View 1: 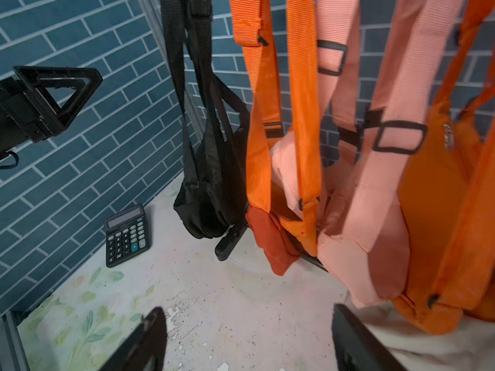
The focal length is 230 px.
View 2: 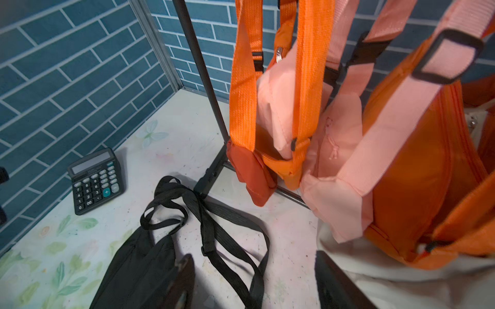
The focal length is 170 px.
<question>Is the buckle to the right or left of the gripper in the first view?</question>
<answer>right</answer>
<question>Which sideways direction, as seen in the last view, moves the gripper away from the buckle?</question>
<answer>left</answer>
